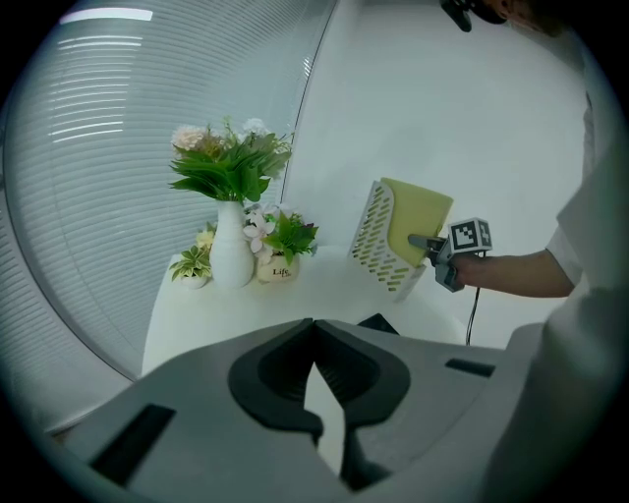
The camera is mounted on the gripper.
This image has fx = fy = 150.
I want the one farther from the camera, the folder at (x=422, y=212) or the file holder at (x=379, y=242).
the file holder
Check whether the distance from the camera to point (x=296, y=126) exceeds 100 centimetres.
no
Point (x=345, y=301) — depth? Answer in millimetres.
roughly 372 millimetres
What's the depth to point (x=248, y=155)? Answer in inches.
roughly 8.6 inches
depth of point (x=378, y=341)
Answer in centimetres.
roughly 7.0 centimetres
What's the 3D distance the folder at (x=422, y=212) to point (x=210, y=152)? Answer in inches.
roughly 19.8 inches
